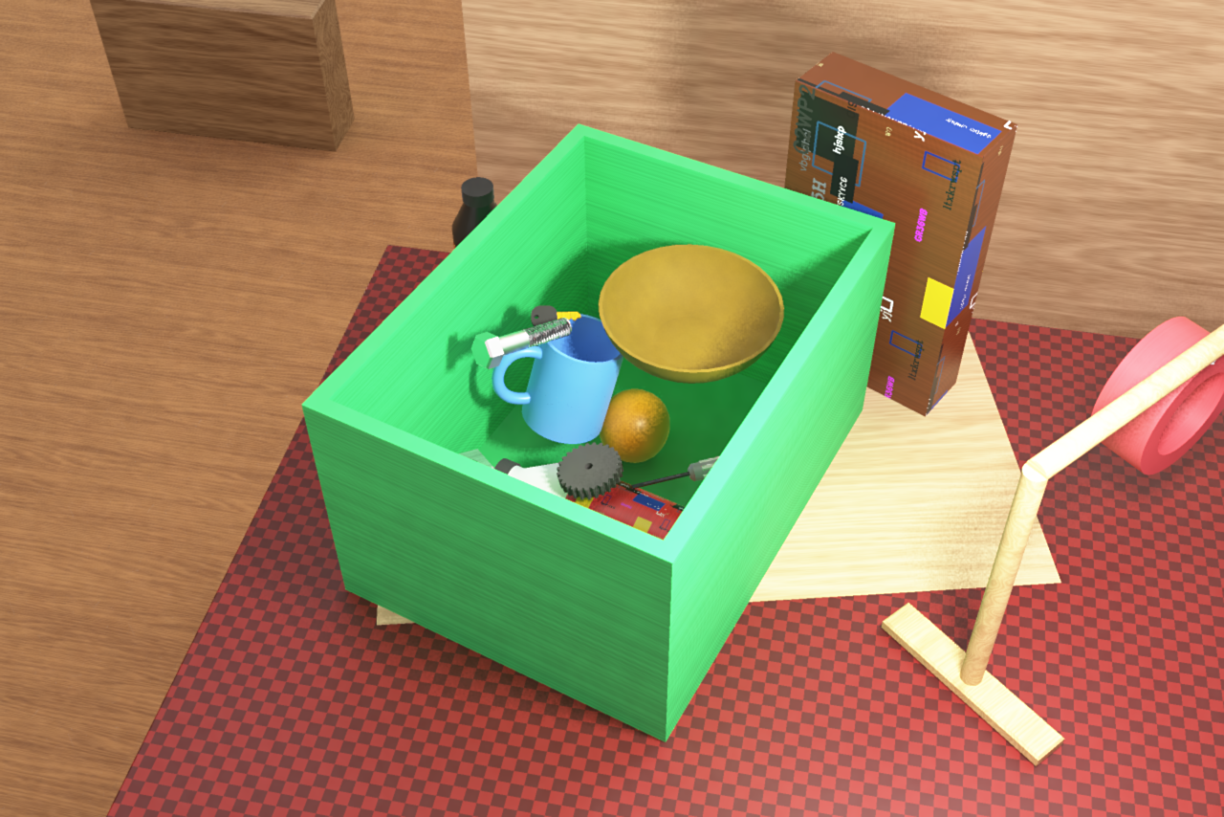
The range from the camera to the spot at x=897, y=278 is 121 centimetres.
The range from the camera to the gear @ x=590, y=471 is 113 centimetres.
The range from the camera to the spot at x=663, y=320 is 120 centimetres.
